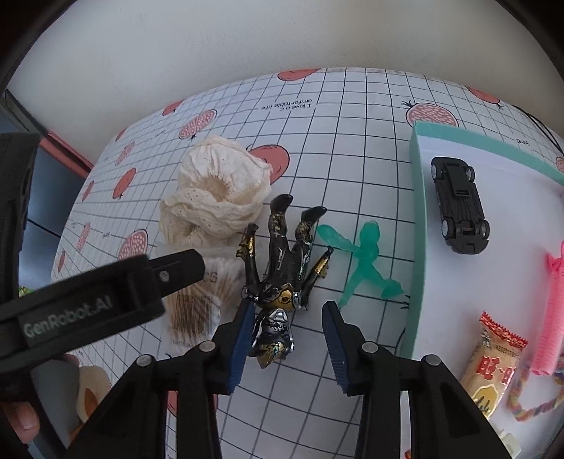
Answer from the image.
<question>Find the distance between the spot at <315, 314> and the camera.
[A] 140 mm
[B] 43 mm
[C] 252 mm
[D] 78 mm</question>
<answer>A</answer>
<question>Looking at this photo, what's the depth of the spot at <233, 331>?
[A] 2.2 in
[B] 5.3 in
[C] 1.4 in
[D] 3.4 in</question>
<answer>D</answer>
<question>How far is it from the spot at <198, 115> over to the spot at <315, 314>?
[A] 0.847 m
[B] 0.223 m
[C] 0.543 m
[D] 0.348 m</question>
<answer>D</answer>
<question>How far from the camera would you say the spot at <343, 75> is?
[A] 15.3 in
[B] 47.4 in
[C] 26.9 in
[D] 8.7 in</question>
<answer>D</answer>
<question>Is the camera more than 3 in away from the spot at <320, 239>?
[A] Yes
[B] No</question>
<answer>A</answer>
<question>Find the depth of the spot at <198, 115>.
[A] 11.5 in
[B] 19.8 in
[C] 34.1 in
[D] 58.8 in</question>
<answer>A</answer>
